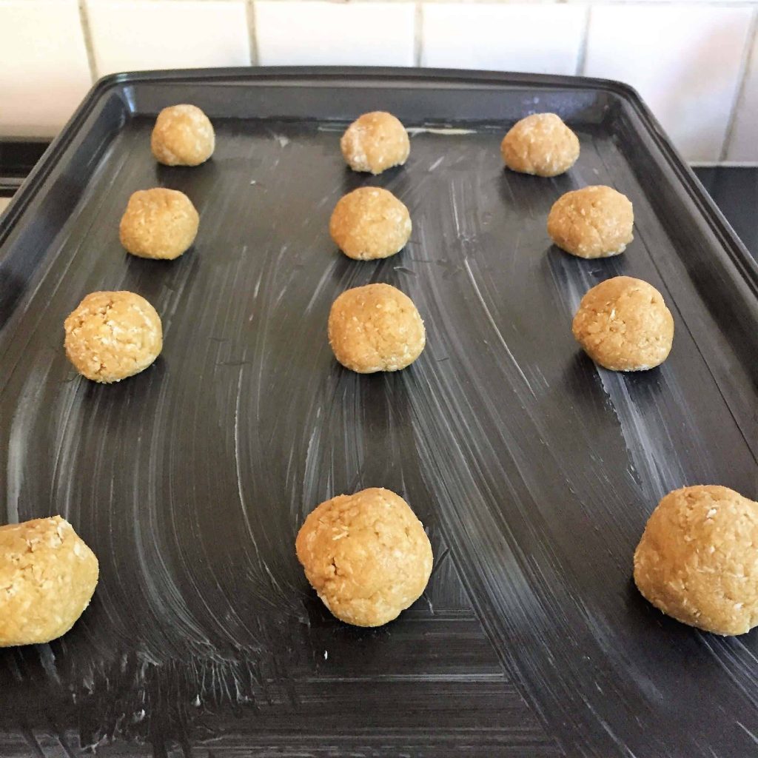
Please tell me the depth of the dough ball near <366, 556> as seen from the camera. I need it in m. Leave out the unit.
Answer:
0.316
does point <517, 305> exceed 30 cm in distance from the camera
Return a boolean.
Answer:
True
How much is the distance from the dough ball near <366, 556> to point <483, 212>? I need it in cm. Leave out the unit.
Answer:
17.7
